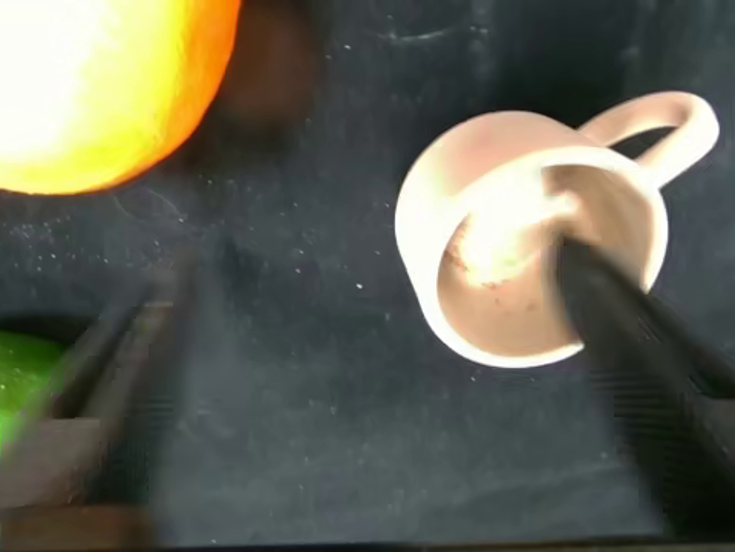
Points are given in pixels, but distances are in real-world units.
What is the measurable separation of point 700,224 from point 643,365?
9.0 centimetres

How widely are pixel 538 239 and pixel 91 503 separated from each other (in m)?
0.114

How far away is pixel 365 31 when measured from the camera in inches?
4.45

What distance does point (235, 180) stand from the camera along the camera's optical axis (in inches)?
4.94

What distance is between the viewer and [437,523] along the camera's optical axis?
209 millimetres

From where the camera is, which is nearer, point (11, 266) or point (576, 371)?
point (11, 266)

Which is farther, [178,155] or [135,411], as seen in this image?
[178,155]

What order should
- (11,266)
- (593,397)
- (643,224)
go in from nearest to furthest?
(643,224) → (11,266) → (593,397)

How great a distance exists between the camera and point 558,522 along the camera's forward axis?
22.1 cm

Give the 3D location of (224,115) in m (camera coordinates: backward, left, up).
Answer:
(-0.117, 0.035, 0.039)

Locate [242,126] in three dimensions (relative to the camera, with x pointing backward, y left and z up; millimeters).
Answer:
(-119, 31, 37)

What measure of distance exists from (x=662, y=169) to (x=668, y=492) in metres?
0.062

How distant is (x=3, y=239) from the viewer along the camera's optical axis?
125 mm

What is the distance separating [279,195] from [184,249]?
0.100 ft

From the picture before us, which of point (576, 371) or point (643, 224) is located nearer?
point (643, 224)

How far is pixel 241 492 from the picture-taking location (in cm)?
18.1

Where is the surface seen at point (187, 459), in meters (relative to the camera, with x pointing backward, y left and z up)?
(-0.169, 0.063, -0.064)

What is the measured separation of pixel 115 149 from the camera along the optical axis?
3.07 inches

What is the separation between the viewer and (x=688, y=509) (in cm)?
7.9

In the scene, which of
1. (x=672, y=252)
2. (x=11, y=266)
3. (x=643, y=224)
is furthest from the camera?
(x=672, y=252)

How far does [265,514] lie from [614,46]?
19.0cm

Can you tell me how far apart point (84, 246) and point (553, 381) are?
0.156 m

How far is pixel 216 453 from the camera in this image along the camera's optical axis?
17.0 cm
